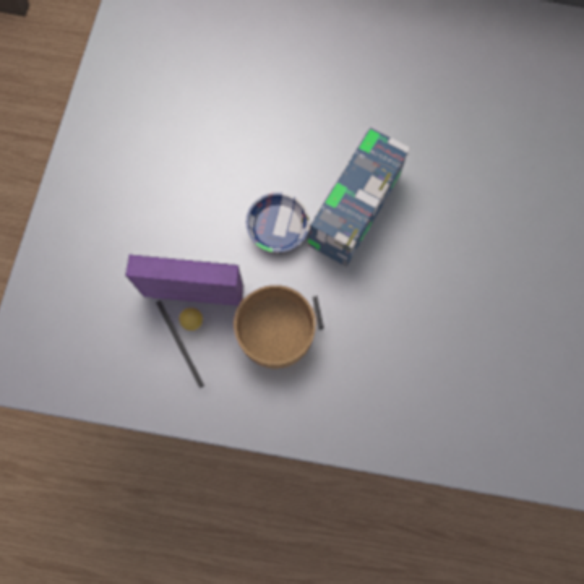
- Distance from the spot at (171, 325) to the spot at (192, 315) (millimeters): 53
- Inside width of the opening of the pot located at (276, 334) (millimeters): 132
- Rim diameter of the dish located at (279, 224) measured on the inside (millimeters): 111
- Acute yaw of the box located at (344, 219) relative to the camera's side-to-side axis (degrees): 60
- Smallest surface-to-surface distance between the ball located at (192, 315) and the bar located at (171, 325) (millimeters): 13
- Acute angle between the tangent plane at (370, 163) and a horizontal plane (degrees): 0
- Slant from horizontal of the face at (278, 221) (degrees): 0
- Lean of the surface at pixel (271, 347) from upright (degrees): 90
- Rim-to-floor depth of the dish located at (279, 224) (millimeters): 24
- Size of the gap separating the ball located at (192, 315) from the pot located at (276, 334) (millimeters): 62
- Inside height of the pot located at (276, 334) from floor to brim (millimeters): 60
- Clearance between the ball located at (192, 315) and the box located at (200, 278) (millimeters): 16
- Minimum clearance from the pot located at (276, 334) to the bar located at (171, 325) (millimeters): 87
